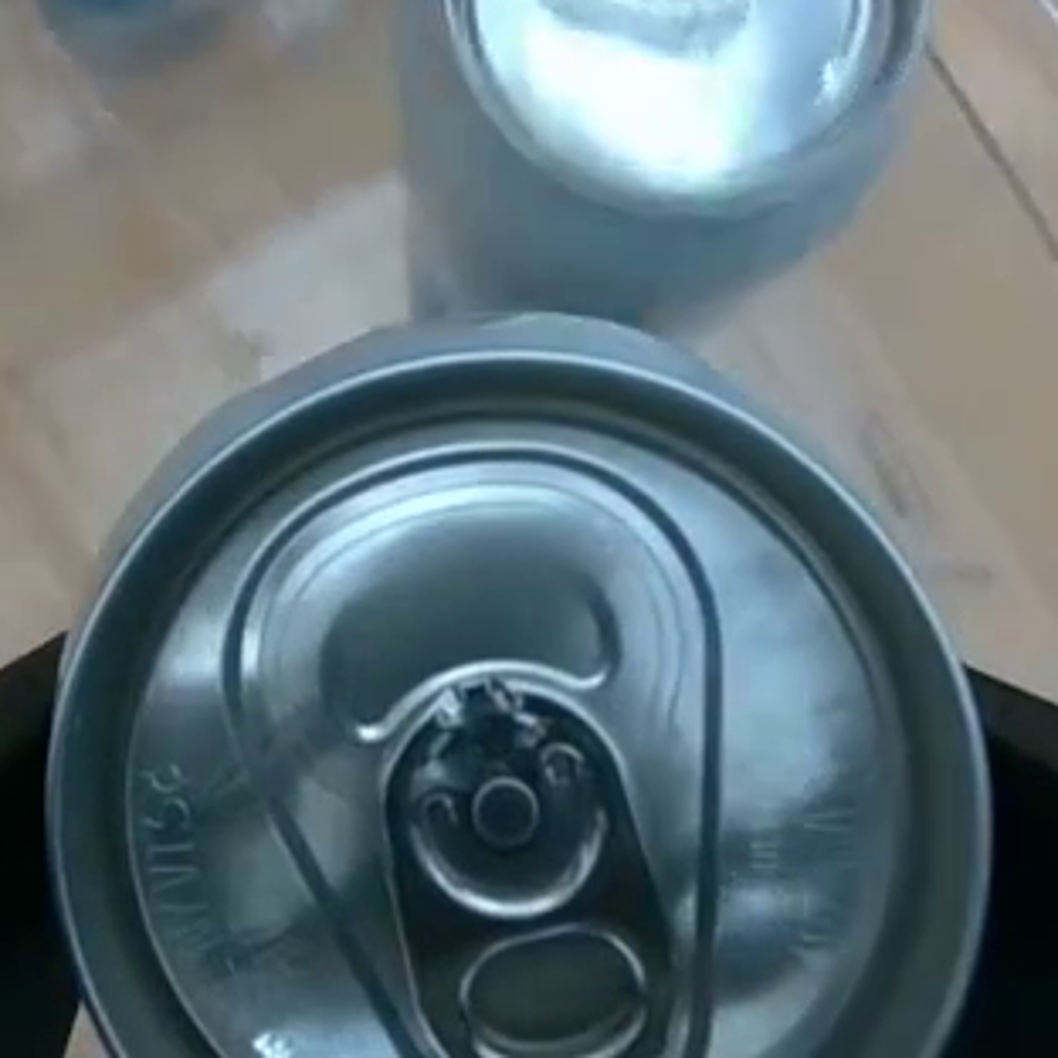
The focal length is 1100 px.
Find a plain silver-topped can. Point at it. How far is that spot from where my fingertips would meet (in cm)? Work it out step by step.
Where the fingertips would meet: pixel (482, 645), depth ≈ 10.9 cm
Plain silver-topped can: pixel (517, 791), depth ≈ 7.1 cm
Ahead = object depth − fingertip depth = 7.1 − 10.9 = -3.8 cm
Right of the fingertips ≈ -0.1 cm
Down from the fingertips ≈ 0.3 cm
Total distance = √(ahead² + right² + down²) = √((-3.8)² + (-0.1)² + 0.3²) = 3.8 cm
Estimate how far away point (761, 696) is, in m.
0.07
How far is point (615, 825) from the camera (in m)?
0.07
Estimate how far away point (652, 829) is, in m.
0.07
